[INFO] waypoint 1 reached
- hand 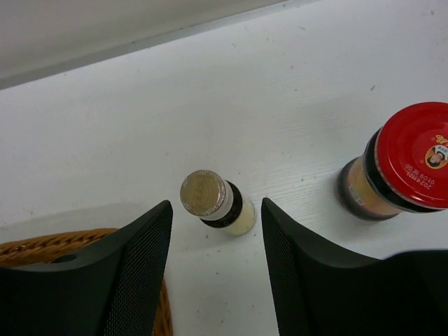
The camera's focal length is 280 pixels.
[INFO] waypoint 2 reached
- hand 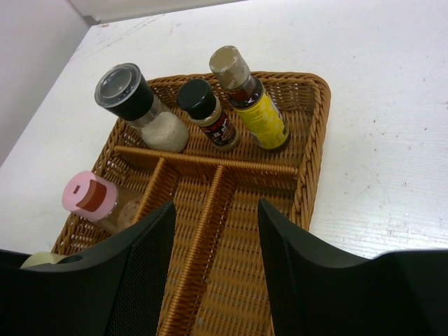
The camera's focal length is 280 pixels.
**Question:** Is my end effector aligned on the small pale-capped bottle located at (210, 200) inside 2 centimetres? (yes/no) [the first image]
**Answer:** Yes

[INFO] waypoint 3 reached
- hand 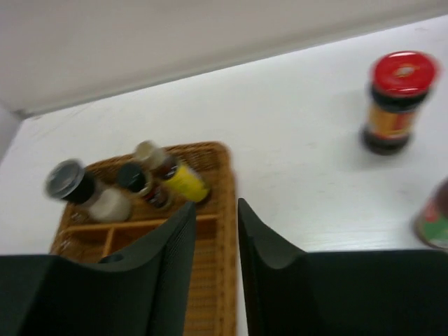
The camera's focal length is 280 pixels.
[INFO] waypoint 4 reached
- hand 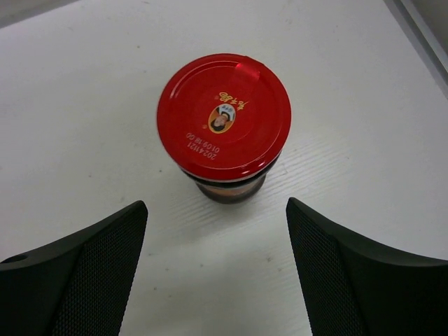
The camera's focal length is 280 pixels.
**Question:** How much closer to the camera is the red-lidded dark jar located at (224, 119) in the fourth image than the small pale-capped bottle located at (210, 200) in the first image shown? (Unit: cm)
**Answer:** 2.8 centimetres

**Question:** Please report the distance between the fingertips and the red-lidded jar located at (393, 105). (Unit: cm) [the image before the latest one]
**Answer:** 27.3 centimetres

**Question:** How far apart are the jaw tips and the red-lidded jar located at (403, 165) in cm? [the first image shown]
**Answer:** 11.3 centimetres

